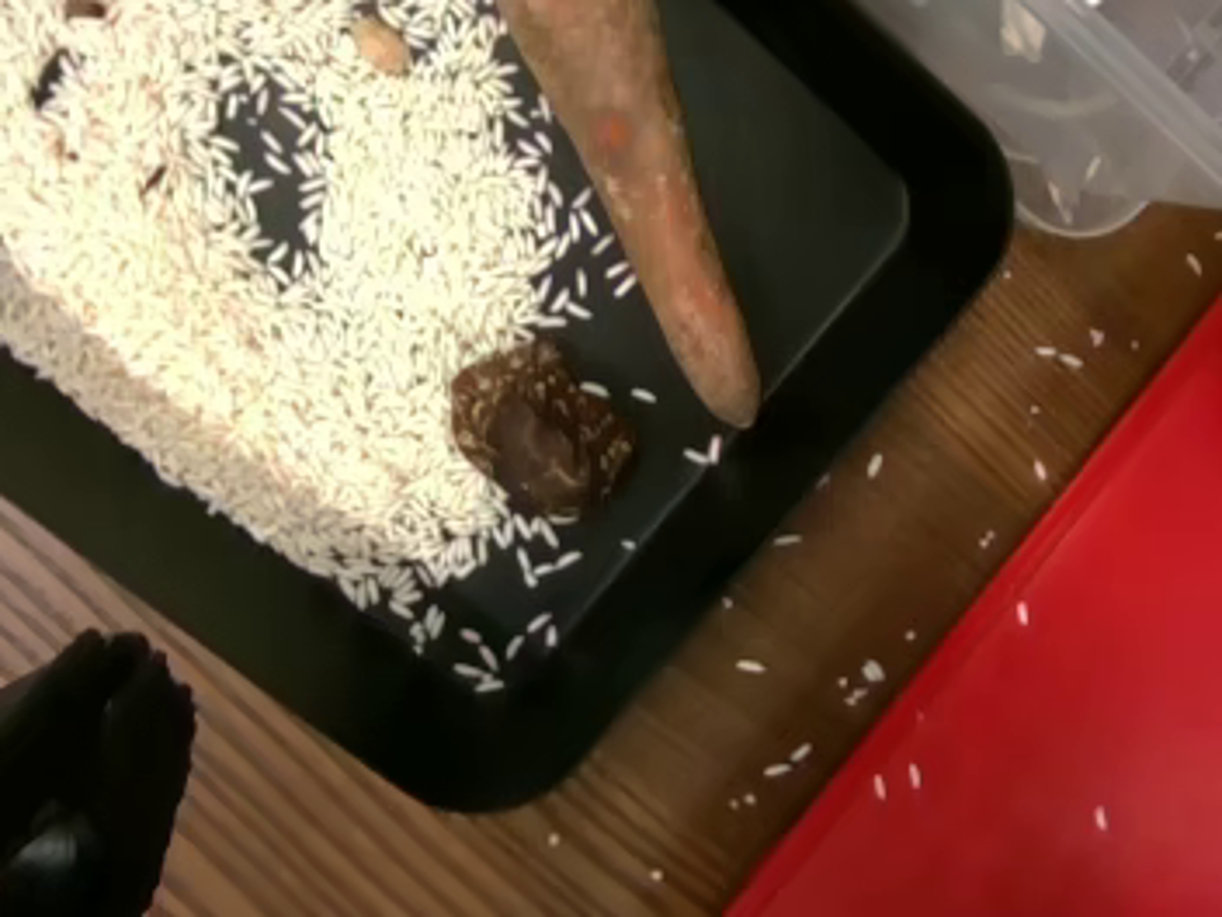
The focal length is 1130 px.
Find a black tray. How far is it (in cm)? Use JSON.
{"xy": [848, 164], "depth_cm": 27.7}
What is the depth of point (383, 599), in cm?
26.8
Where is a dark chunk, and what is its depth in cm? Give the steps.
Location: (539, 432)
Edges: (477, 366), (603, 500)
Apparent size = √((603 − 477)² + (500 − 366)²) = 184 px
True size ≈ 4.2 cm
Depth = focal length × true size ÷ apparent size = 1130 × 4.2 ÷ 184 = 25.8 cm
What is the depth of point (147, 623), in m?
0.265
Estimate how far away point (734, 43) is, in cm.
27.1
